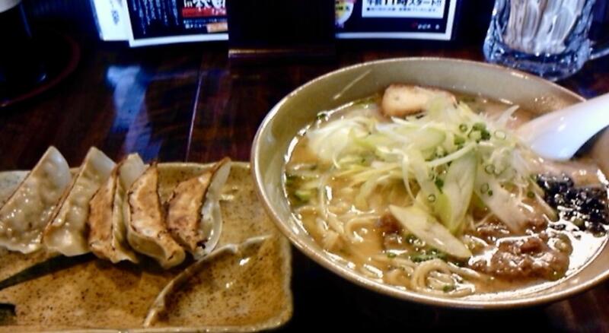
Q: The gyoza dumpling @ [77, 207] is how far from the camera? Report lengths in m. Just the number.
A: 0.622
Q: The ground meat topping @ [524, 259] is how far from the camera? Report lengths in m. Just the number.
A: 0.530
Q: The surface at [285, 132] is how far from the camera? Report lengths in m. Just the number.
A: 0.618
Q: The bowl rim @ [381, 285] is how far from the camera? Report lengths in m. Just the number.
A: 0.484
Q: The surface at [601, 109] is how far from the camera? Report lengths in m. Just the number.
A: 0.597
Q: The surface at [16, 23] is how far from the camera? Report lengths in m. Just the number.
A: 0.777
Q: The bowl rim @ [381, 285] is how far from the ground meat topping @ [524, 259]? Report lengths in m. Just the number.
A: 0.098
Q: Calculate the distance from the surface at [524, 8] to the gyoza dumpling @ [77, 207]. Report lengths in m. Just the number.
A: 0.415
